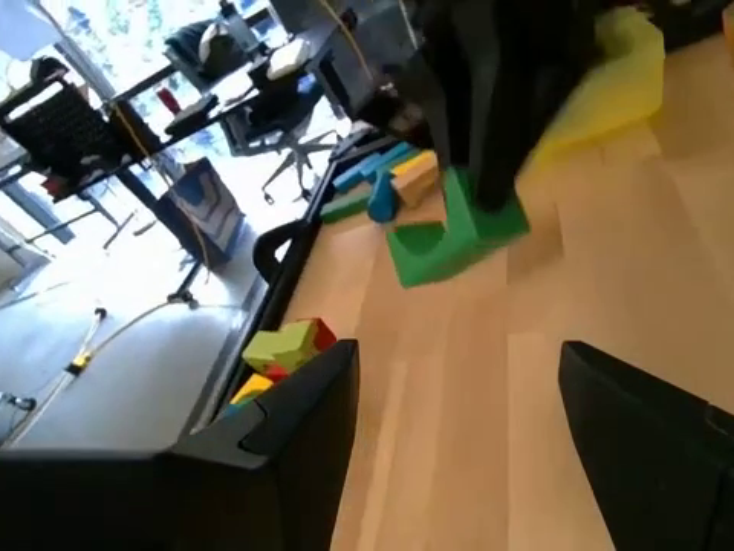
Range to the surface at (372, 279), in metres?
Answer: About 0.494 metres
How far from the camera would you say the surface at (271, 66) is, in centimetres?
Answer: About 194.9 centimetres
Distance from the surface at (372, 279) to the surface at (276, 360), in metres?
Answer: About 0.144 metres
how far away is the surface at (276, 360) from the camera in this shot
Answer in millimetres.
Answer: About 389 millimetres
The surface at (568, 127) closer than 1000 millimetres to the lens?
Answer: Yes
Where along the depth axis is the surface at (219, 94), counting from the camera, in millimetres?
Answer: About 2250 millimetres
